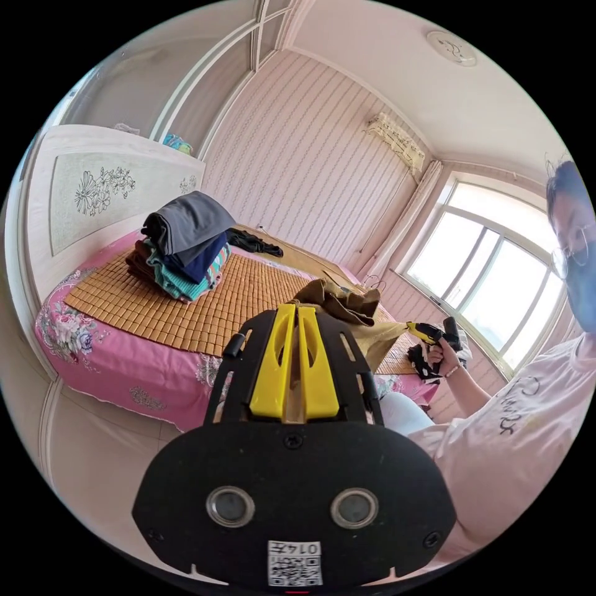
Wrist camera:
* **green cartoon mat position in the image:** Not in this picture
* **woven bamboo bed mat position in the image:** column 187, row 310
